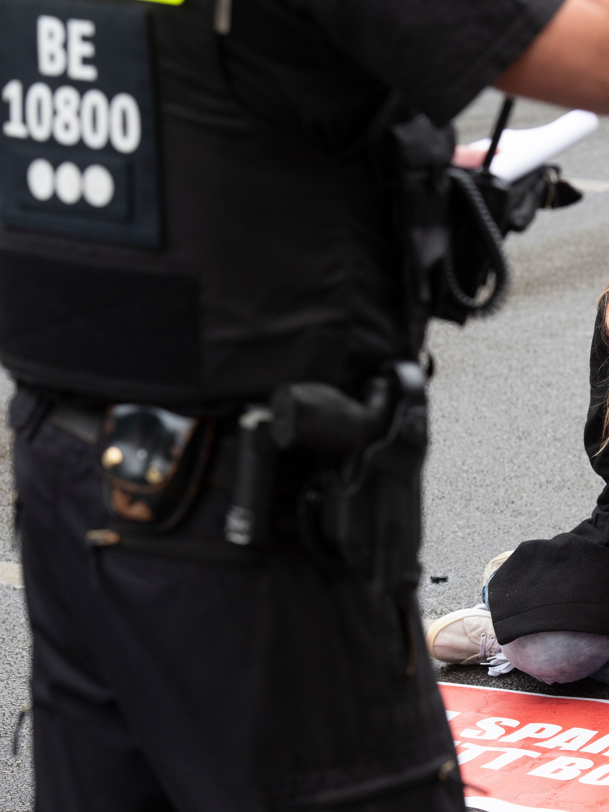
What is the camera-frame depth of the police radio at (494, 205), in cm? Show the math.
Edges: (418, 116), (417, 347)
Real span parallel to the image plane: about 27.9 cm
Span in pixels = sqrt((418 - 417)^2 + (347 - 116)^2) = 231 px
Focal length: about 2730 px
Depth = focal length * real span / span in pixels = 2730 * 27.9 / 231 = 329.7 cm
